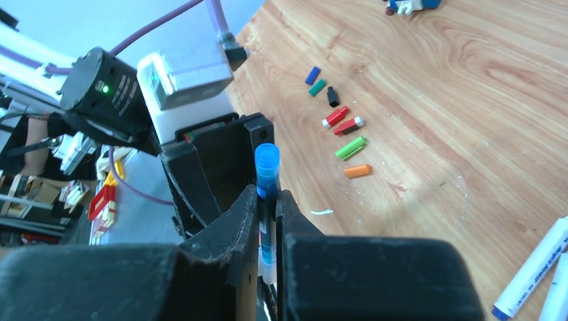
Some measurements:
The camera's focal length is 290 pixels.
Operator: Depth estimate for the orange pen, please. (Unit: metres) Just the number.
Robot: 0.352
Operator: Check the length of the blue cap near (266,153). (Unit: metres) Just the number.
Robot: 0.014
